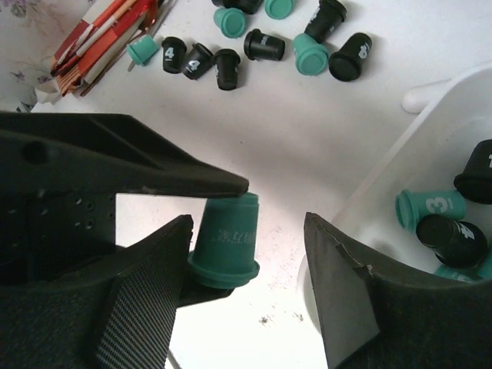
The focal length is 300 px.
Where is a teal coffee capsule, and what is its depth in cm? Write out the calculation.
Position in the image: (222, 241)
Opposite edges: (223, 199), (224, 288)
Span in pixels = √((224 - 223)² + (288 - 199)²) = 89 px
Physical span ≈ 4.0 cm
Depth = focal length × physical span / span in pixels = 300 × 4.0 / 89 = 13.5 cm
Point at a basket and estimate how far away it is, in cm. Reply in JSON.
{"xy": [430, 146], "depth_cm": 26.2}
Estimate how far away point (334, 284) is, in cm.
10.1
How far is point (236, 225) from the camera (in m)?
0.137
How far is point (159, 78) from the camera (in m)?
0.461
